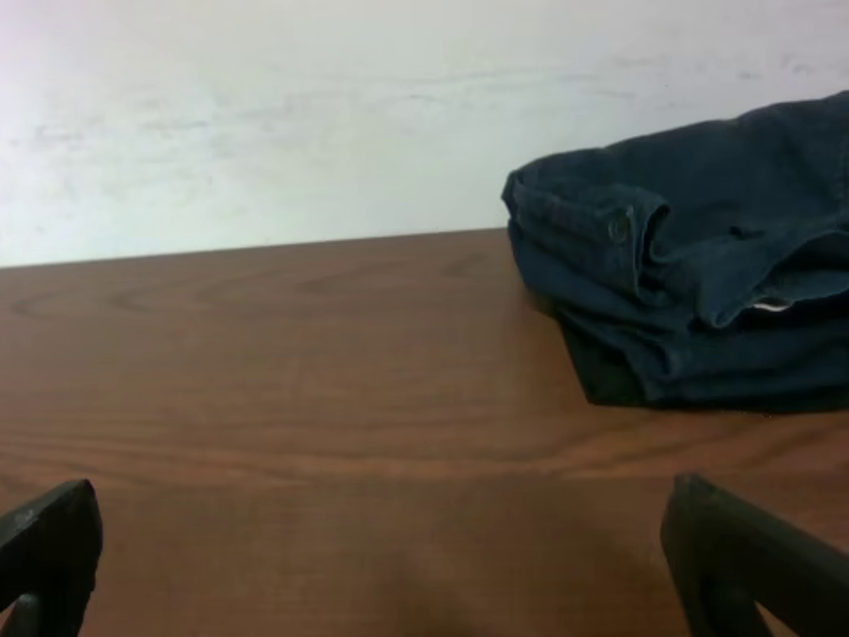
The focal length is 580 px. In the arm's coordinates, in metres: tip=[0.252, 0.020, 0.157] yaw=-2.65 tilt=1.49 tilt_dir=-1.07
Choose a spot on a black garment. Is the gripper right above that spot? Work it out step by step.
Black garment: at (651, 248)
Spot straight below the gripper: below the picture
Offset right in the picture ≈ 0.142 m
Offset up in the picture ≈ 0.228 m
Picture right, in the arm's axes = (cos(yaw), sin(yaw)) = (cos(-2.65), sin(-2.65)) = (-0.882, -0.472)
Picture up, in the arm's axes = (-sin(yaw), cos(yaw)) = (0.472, -0.882)
Move = offset right × picture right + offset up × picture up = 0.142 × (-0.882, -0.472) + 0.228 × (0.472, -0.882) = (-0.018, -0.268) m
Goal = tip + move = (0.252, 0.020) + (-0.018, -0.268) = (0.234, -0.248) m
Length of the move = √((-0.018)² + (-0.268)²) = 0.269 m
Lined up (within 0.02 m)? 0.269 ≥ 0.02, so no
